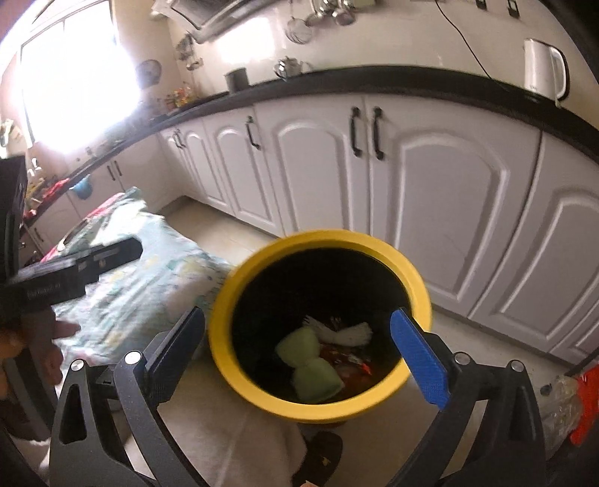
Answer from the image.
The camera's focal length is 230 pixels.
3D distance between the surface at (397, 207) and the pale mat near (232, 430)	57.5cm.
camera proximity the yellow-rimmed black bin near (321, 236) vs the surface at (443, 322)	The yellow-rimmed black bin near (321, 236).
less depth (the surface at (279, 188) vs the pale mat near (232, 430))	The pale mat near (232, 430).
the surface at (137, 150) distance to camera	128.7cm.
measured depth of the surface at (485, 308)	49.1cm.
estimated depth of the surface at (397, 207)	54.8cm.
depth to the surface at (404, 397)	50.5cm.
